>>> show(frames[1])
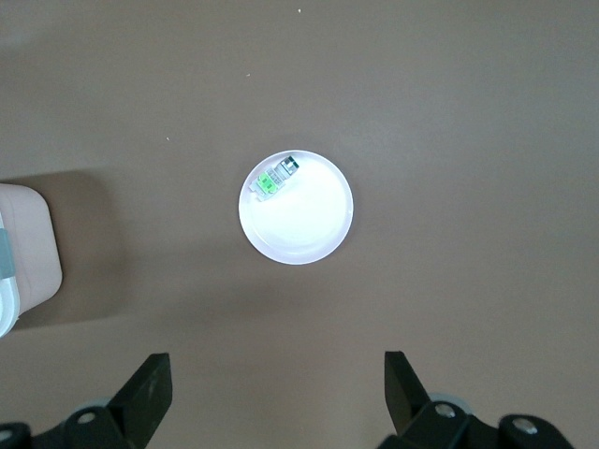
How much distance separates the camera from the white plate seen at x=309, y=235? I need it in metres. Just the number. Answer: 0.601
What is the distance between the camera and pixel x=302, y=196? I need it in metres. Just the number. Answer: 0.595
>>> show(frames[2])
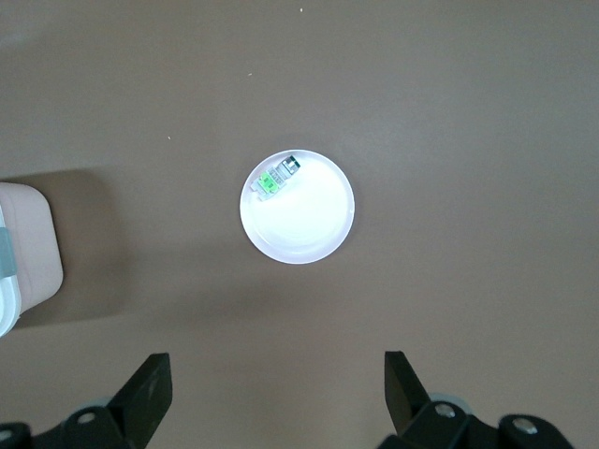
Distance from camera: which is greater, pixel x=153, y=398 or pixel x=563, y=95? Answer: pixel x=563, y=95
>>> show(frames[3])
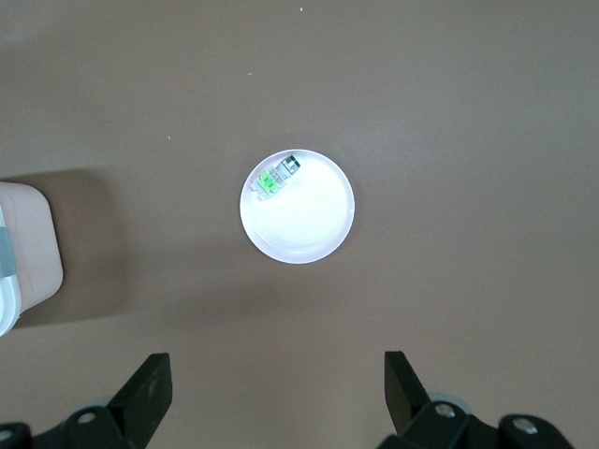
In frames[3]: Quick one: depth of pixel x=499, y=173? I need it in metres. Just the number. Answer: 0.586
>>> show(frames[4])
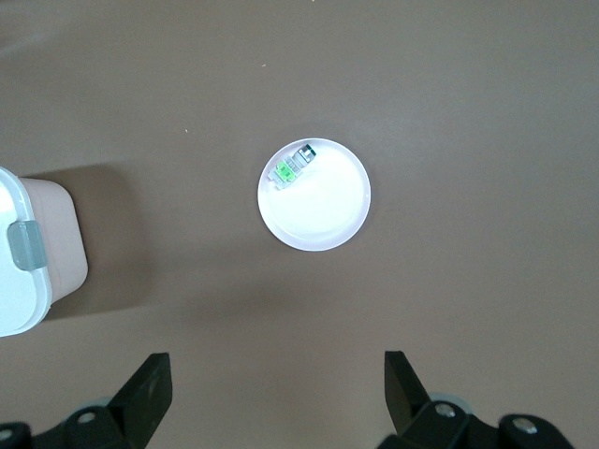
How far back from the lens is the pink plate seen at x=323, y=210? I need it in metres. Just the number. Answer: 0.609
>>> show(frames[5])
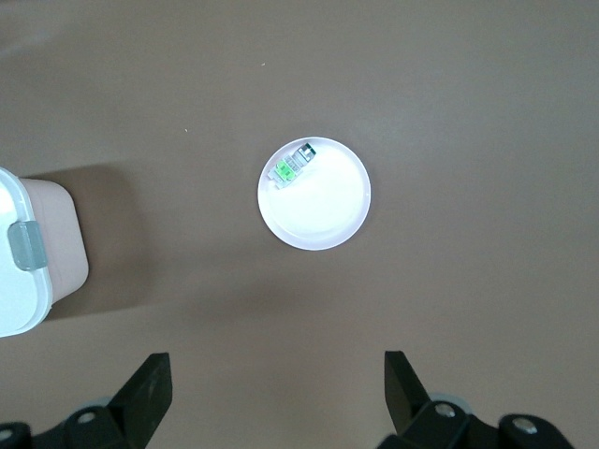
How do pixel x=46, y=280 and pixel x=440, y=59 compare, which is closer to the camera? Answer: pixel x=46, y=280
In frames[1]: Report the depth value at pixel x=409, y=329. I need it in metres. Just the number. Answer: 0.617
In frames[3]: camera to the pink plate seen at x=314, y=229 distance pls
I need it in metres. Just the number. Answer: 0.600
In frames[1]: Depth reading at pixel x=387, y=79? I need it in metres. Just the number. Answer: 0.576
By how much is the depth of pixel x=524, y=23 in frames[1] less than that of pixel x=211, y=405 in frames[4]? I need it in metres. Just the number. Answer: 0.099
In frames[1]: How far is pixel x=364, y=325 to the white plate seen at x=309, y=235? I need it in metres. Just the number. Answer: 0.183
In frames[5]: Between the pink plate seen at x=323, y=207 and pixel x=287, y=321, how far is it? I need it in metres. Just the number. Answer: 0.210
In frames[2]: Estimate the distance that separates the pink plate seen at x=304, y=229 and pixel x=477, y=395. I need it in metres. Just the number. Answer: 0.419
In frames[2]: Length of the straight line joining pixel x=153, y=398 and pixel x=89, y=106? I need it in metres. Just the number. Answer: 0.606
